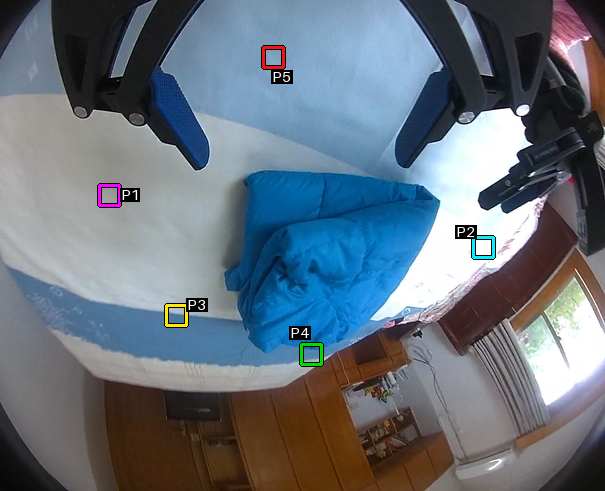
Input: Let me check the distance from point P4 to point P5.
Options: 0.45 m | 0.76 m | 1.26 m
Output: 0.76 m
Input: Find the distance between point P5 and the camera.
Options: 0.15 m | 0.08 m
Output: 0.15 m
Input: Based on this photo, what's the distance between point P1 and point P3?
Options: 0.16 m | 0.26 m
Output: 0.26 m
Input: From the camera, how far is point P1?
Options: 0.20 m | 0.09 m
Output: 0.20 m
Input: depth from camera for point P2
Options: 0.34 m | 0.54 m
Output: 0.54 m
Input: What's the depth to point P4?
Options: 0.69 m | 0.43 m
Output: 0.69 m
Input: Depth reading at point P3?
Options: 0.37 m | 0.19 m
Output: 0.37 m
